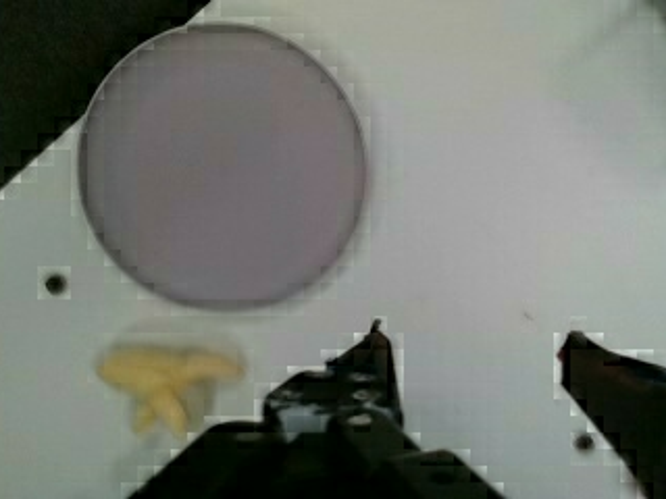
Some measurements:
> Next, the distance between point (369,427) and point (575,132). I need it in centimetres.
approx. 49.2cm
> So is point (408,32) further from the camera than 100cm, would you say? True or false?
false
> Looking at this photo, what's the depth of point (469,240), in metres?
approx. 0.540m
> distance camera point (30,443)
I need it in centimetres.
approx. 53.7cm
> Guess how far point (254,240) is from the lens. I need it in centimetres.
approx. 52.9cm
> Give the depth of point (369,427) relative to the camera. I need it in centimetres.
approx. 10.9cm
